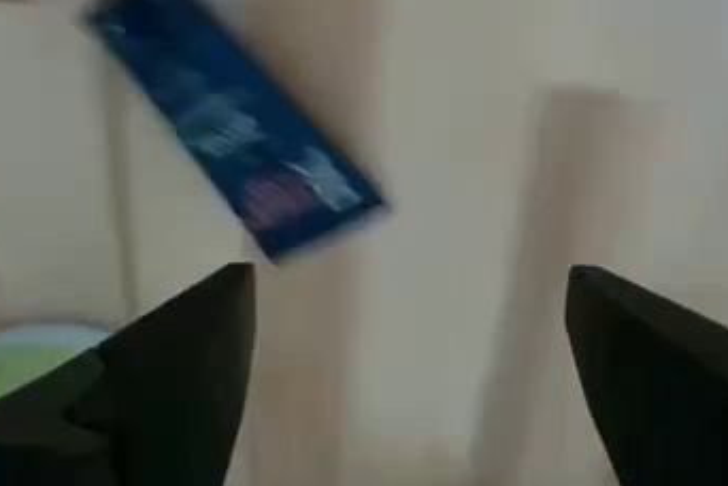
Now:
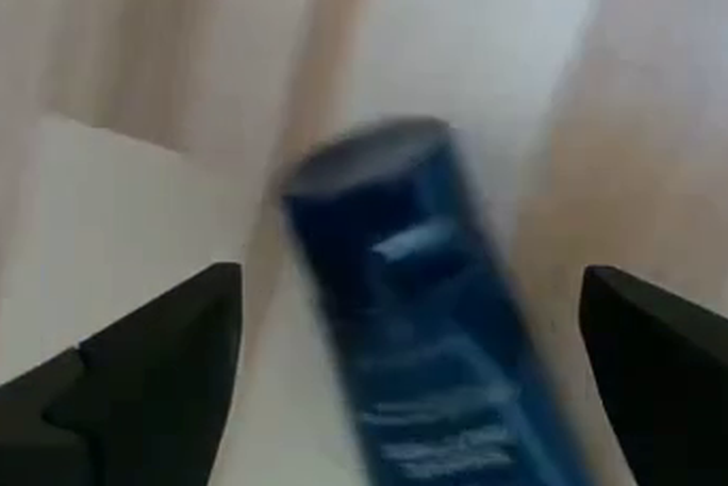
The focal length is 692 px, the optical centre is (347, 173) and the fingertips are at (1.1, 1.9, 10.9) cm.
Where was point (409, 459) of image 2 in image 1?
[212, 147]
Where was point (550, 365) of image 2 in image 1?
[269, 72]
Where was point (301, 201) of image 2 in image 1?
[101, 18]
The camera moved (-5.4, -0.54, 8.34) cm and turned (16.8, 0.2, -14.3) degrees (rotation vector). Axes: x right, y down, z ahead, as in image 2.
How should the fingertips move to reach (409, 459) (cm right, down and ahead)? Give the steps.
Match in image 1: (212, 147)
Lens distortion: small
Corrected for the turn = (212, 147) rotated by (-16.8, -0.2, 14.3) degrees = (191, 317)
Shift in x = 191 - 409 = -218 px
Pixels from centre = 191 - 347 = -156 px
Depth = (focal length · move right - pixels from centre · move ahead) / shift = (692 · (-5.4) - (-156) · 8.34) / (-218) = (-3736.8 - (-1301.04)) / (-218) = -2435.76 / (-218) = 11.2 cm
Right of the camera = (x - centre x) · depth / focal length = (409 - 347) · 11.2 / 692 = 1.0 cm
Down from the camera = (y - centre y) · depth / focal length = (459 - 173) · 11.2 / 692 = 4.6 cm
From the fingertips = (right, down, depth) - fingertips = (1.0, 4.6, 11.2) - (1.1, 1.9, 10.9) = (-0.1, 2.7, 0.3) cm
Between the fingers? no
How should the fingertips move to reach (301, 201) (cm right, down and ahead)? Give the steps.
Match in image 1: (101, 18)
Lens distortion: small
Corrected for the turn = (101, 18) rotated by (-16.8, -0.2, 14.3) degrees = (126, 167)
Shift in x = 126 - 301 = -175 px
Pixels from centre = 126 - 347 = -221 px
Depth = (focal length · move right - pixels from centre · move ahead) / shift = (692 · (-5.4) - (-221) · 8.34) / (-175) = (-3736.8 - (-1843.14)) / (-175) = -1893.66 / (-175) = 10.8 cm
Right of the camera = (x - centre x) · depth / focal length = (301 - 347) · 10.8 / 692 = -0.7 cm
Down from the camera = (y - centre y) · depth / focal length = (201 - 173) · 10.8 / 692 = 0.4 cm
From the fingertips = (right, down, depth) - fingertips = (-0.7, 0.4, 10.8) - (1.1, 1.9, 10.9) = (-1.8, -1.5, -0.1) cm
Between the fingers? maybe
